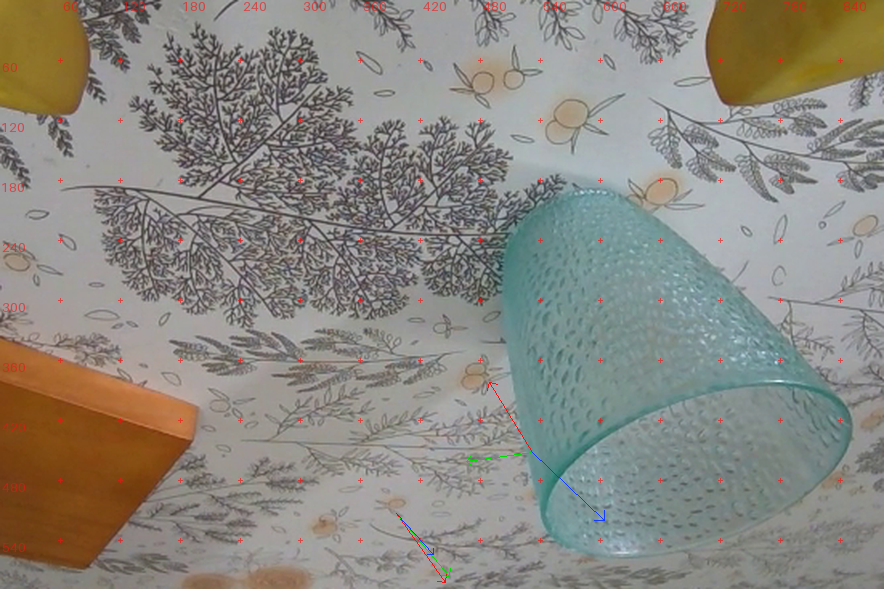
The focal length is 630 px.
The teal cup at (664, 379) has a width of 0.071 m.
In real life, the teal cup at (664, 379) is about 0.102 m long.
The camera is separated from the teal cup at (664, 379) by 0.134 m.
